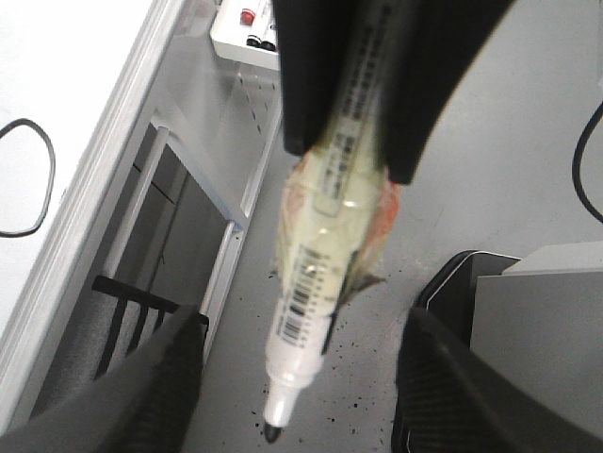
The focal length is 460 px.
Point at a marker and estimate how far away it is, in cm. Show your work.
Location: (330, 235)
Opposite edges: (283, 200), (381, 243)
Apparent size = √((381 − 283)² + (243 − 200)²) = 107 px
Real size ≈ 2.4 cm
Depth = focal length × real size / apparent size = 460 × 2.4 / 107 = 10.3 cm
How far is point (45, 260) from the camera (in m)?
0.250
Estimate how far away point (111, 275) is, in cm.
36.9
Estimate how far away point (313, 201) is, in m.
0.095
